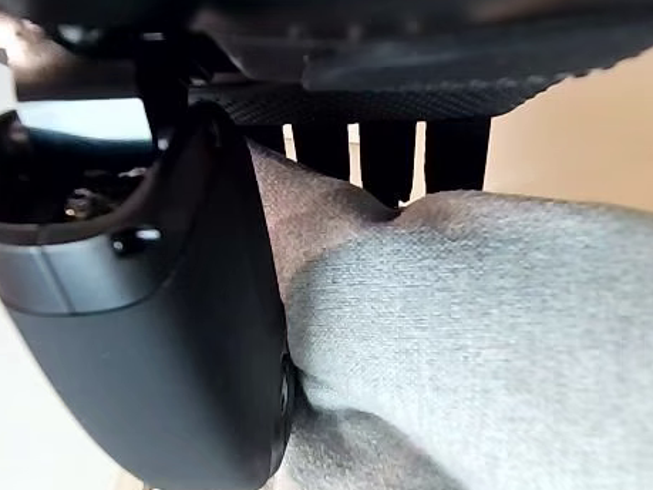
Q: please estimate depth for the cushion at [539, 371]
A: 7.5cm
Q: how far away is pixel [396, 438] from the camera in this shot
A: 8.4cm
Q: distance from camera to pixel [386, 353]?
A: 7.8cm
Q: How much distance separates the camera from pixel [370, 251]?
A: 7.9cm
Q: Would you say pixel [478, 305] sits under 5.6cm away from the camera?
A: No
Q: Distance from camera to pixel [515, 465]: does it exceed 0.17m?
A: No
